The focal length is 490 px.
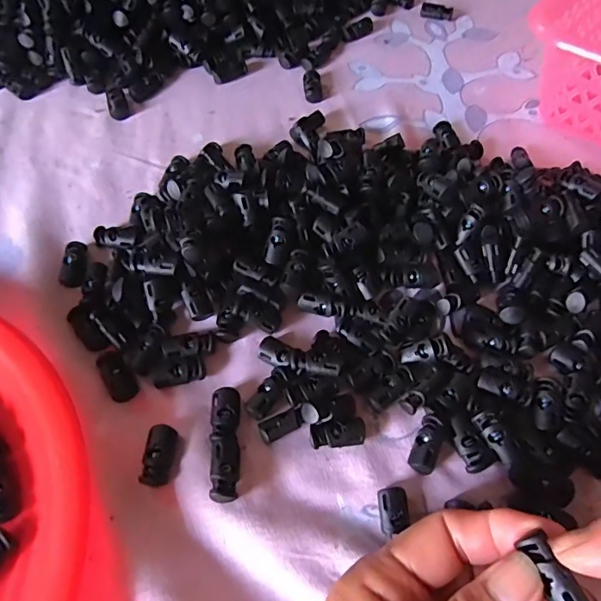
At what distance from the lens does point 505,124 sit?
1.191 ft

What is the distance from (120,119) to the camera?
368 millimetres

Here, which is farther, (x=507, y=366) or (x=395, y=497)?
(x=507, y=366)

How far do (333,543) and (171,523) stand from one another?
7.4cm

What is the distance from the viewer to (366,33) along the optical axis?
411 millimetres

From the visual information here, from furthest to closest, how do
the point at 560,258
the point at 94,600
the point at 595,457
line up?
the point at 560,258, the point at 595,457, the point at 94,600

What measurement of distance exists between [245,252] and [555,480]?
197mm

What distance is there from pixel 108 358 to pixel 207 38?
0.889 ft

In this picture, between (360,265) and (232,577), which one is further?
(360,265)

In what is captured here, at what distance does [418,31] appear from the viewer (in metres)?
0.417

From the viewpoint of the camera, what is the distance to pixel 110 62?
1.255ft

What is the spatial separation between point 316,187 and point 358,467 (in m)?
0.156

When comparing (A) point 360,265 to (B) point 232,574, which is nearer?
(B) point 232,574

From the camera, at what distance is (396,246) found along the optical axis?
0.288 m

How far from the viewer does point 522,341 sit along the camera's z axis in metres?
0.264

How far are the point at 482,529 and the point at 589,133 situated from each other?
0.286 metres

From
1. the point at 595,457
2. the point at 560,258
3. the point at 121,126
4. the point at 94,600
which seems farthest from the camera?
the point at 121,126

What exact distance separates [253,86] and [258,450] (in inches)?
11.04

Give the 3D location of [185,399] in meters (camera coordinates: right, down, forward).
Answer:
(-0.060, 0.052, 0.260)

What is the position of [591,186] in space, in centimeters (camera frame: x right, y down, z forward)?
(17.6, -6.9, 29.3)

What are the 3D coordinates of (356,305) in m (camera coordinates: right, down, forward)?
(0.032, 0.003, 0.279)

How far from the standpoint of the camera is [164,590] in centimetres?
20.8

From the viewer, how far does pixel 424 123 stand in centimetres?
36.4
